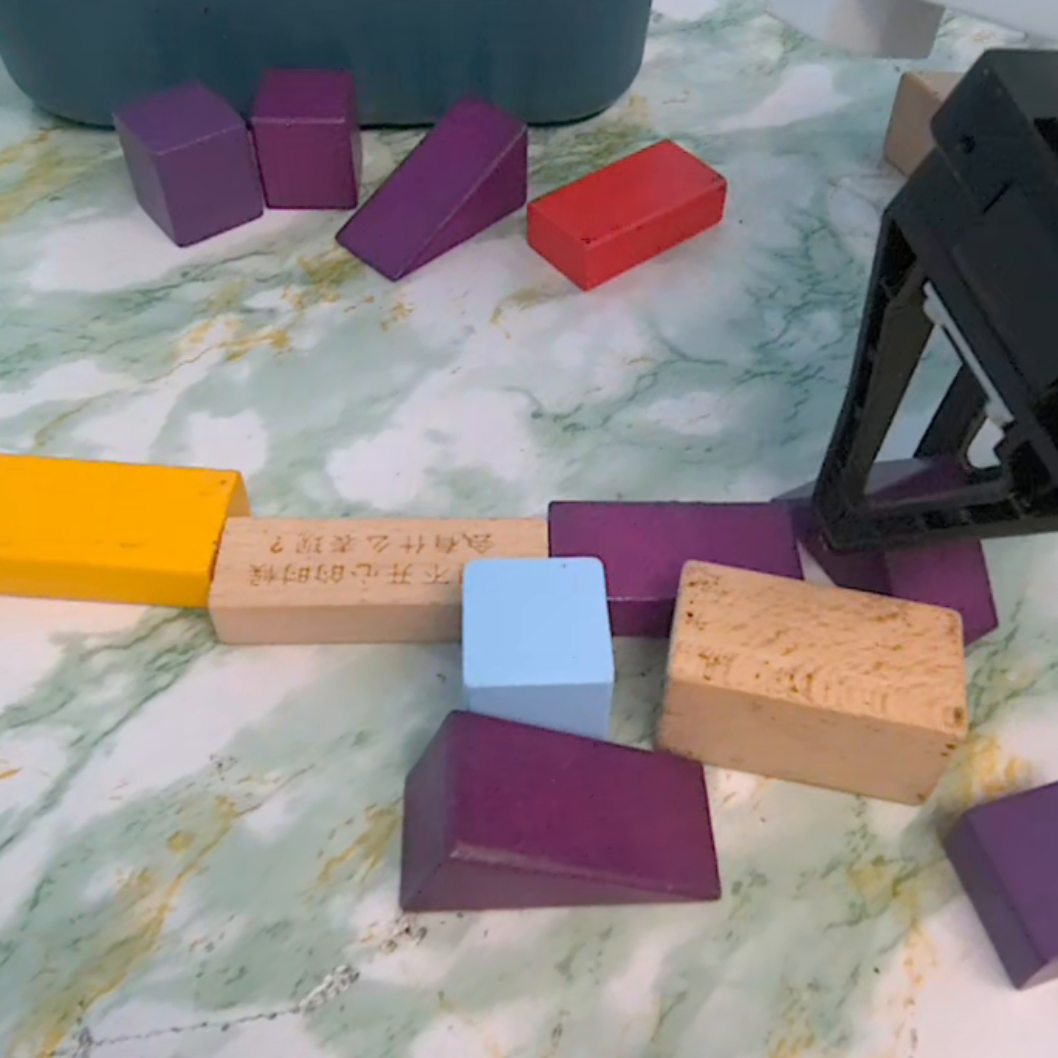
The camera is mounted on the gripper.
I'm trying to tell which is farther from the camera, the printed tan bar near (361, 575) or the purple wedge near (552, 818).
The printed tan bar
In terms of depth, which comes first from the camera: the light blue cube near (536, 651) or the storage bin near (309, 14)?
The light blue cube
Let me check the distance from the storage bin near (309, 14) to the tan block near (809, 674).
Roughly 25.3 centimetres
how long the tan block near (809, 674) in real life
Roughly 5.9 centimetres
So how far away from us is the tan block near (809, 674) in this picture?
Roughly 21.0 centimetres
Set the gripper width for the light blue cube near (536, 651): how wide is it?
Roughly 3.0 centimetres
